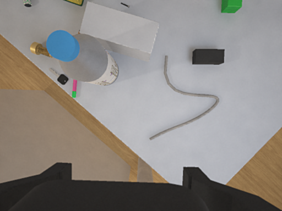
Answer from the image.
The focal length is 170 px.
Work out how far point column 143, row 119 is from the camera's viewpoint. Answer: About 38.7 cm
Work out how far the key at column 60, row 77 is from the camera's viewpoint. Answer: About 37.8 cm
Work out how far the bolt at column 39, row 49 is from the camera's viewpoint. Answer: About 35.9 cm
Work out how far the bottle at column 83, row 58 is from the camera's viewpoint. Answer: About 20.4 cm
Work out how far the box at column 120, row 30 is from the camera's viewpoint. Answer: About 29.3 cm
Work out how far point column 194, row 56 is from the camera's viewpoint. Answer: About 36.3 cm
